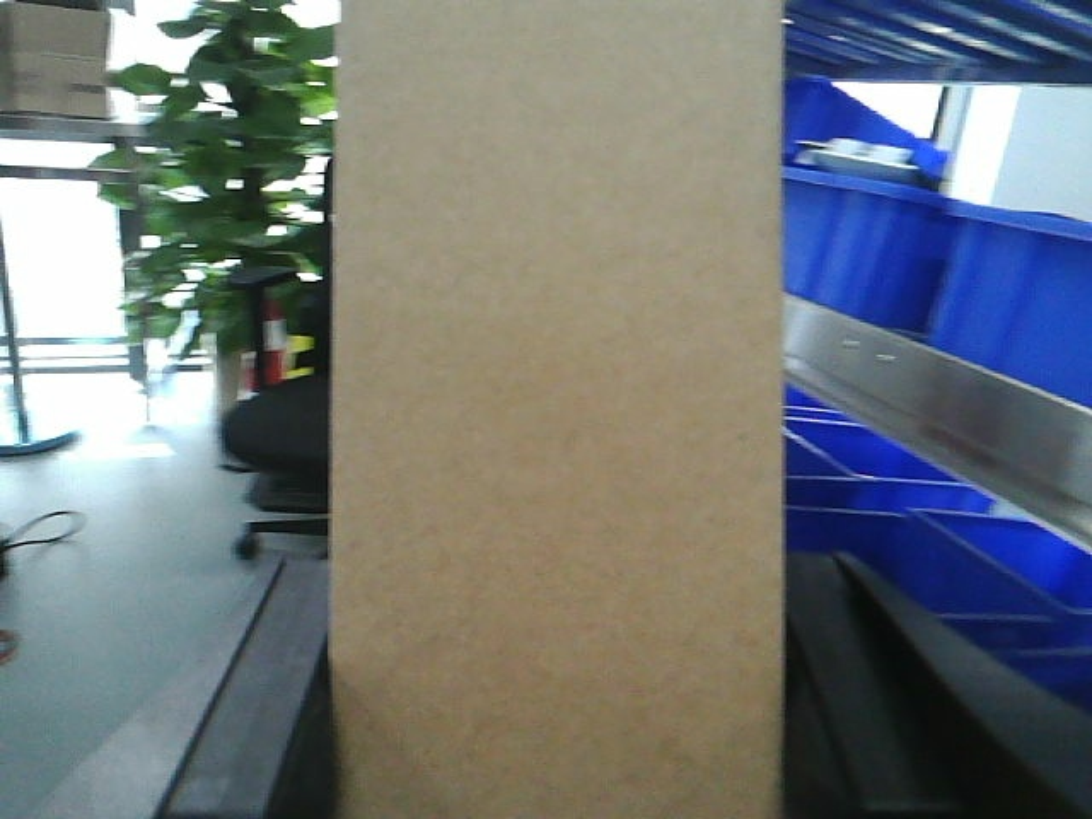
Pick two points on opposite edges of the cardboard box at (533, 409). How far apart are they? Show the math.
True size ≈ 4.6 cm
Edge pixels: (333, 409), (778, 409)
Size in pixels = 778 - 333 = 445 px
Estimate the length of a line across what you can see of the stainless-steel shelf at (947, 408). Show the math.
True size ≈ 10.8 cm
Edge pixels: (920, 456), (972, 365)
Size in pixels = √((972 - 920)² + (456 - 365)²) = 105 px
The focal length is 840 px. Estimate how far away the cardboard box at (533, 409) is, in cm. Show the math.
Depth = focal length · true size / size in pixels = 840 · 4.6 / 445 = 8.7 cm
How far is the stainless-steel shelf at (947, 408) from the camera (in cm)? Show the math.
Depth = focal length · true size / size in pixels = 840 · 10.8 / 105 = 86.4 cm
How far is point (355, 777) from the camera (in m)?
0.09
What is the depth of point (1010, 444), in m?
0.78
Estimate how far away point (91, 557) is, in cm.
217.0
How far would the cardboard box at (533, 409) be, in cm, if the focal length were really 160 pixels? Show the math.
Depth = focal length · true size / size in pixels = 160 · 4.6 / 445 = 1.7 cm
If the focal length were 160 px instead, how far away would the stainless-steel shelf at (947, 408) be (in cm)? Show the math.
Depth = focal length · true size / size in pixels = 160 · 10.8 / 105 = 16.5 cm
